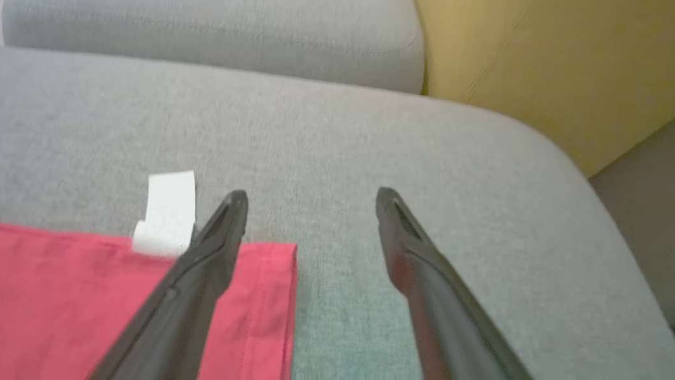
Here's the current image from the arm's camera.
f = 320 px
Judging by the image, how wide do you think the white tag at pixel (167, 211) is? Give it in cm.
2.8 centimetres
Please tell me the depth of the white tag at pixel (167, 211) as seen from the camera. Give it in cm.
17.4 centimetres
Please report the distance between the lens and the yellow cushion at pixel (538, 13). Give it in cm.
30.2 centimetres
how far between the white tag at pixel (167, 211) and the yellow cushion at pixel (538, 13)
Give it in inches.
14.7 inches
